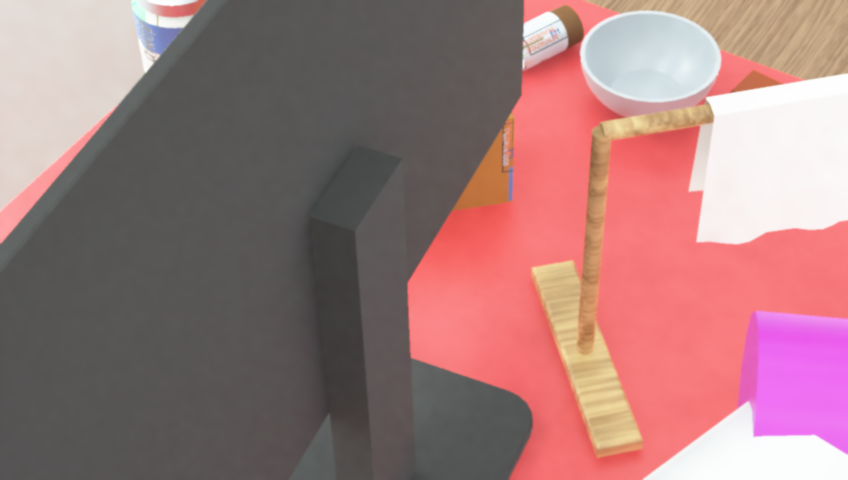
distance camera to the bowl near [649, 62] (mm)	1293
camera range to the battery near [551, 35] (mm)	1288
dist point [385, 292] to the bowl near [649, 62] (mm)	495
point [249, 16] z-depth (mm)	683
